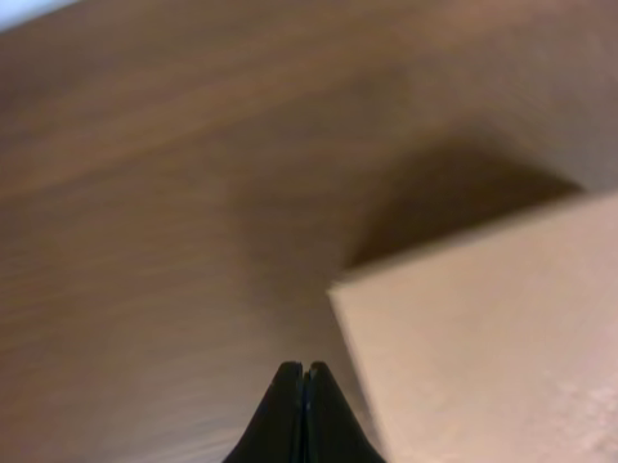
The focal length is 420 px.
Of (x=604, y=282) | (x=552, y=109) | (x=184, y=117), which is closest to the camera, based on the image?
(x=604, y=282)

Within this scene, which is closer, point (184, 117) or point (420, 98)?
point (420, 98)

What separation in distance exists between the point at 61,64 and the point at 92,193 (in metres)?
0.12

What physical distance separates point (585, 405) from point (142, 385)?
0.32 meters

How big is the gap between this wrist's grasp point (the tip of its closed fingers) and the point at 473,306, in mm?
153

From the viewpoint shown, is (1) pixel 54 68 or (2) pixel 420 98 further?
(1) pixel 54 68

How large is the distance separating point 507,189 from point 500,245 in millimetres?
115

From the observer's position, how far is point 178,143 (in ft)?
1.16

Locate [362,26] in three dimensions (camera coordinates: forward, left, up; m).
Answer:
(0.334, -0.043, 0.165)

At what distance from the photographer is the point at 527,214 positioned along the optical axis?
1.028ft

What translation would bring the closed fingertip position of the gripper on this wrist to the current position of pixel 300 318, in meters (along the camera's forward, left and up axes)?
(0.239, 0.006, -0.035)

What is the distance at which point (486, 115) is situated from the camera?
0.32m

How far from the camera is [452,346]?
0.724ft

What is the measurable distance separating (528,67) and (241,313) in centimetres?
29.5

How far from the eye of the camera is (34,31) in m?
0.37

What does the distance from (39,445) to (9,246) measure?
0.584ft

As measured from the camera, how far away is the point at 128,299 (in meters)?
0.35

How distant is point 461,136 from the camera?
0.32 metres

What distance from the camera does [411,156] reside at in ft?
1.07

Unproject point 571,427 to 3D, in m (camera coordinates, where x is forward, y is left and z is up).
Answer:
(0.210, -0.133, -0.100)

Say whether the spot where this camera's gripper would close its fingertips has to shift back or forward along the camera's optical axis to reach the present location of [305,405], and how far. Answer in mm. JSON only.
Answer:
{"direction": "back", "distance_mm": 22}

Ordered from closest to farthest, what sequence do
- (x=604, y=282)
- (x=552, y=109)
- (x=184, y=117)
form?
(x=604, y=282) < (x=552, y=109) < (x=184, y=117)

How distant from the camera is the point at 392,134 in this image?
328 mm

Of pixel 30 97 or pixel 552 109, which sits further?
pixel 30 97

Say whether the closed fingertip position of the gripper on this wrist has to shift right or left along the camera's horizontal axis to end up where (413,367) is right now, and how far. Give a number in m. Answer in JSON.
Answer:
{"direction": "right", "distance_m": 0.057}

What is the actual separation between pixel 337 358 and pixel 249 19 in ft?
0.94

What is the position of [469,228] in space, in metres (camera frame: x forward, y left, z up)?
(0.319, -0.122, 0.002)
